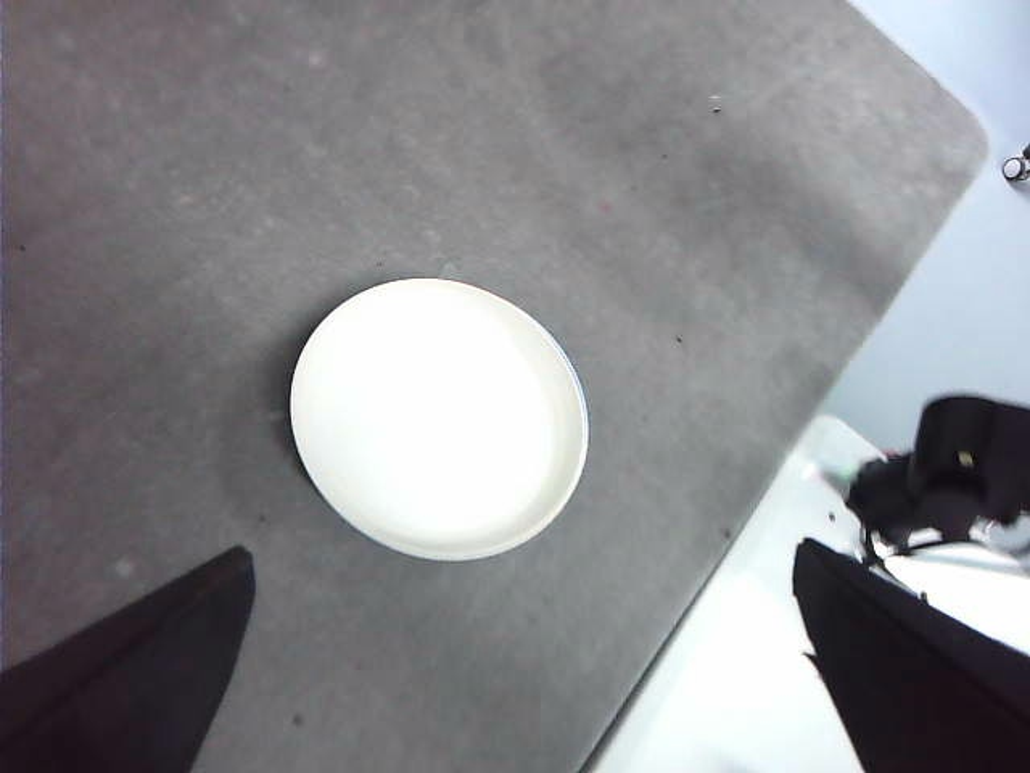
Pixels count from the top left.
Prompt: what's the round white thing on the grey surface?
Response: a shallow plate

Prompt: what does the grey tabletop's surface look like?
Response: It's a mottled grey with blotchy patches and a few small dark specks.

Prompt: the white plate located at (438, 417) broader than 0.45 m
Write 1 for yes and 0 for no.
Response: 0

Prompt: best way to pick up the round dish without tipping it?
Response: Pinch it gently by the raised rim and keep it level as you lift.

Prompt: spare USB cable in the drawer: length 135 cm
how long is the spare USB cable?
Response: The spare USB cable is 135 cm long.

